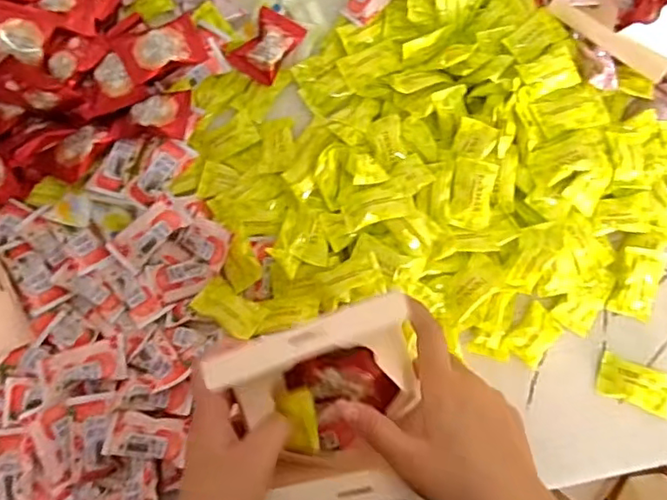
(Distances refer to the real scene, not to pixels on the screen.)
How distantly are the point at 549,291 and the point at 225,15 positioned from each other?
0.426 meters

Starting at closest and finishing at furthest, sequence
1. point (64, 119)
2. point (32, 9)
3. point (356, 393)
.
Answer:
point (356, 393) → point (32, 9) → point (64, 119)

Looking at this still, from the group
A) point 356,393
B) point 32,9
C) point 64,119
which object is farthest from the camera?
point 64,119

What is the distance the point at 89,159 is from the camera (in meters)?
0.548

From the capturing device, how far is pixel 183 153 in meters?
0.550

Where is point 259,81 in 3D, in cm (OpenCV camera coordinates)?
(-7.5, -17.5, 56.8)

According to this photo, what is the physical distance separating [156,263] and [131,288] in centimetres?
3.1

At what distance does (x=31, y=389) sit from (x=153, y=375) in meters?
0.113

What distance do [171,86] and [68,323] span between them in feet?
0.803

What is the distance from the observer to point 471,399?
36.8cm

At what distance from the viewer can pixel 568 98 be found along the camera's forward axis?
0.527 metres

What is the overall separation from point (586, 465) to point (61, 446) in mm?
452

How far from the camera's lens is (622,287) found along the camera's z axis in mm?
540

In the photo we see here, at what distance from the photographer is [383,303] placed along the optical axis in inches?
13.85

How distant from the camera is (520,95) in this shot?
53.0cm

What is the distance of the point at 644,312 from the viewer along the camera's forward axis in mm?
535

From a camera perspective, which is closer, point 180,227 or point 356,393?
point 356,393

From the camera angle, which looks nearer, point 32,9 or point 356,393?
point 356,393

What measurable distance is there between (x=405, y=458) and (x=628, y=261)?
0.314 m

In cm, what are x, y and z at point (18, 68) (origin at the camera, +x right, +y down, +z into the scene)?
(-27.7, -16.1, 48.9)

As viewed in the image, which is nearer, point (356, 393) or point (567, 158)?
point (356, 393)

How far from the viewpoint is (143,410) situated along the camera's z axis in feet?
1.726

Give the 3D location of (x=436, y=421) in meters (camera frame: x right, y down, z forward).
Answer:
(0.062, 0.099, 0.362)
